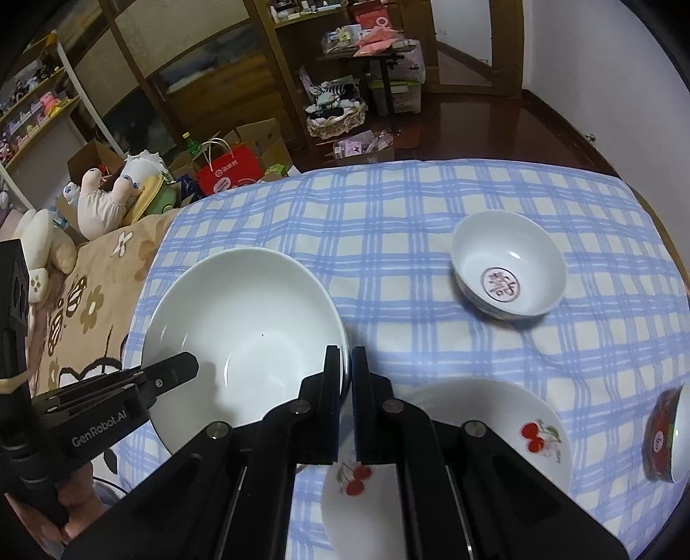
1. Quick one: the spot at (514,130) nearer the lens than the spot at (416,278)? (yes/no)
no
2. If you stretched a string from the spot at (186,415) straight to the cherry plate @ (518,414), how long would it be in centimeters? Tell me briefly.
Best guess: 23.5 centimetres.
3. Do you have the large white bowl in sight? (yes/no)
yes
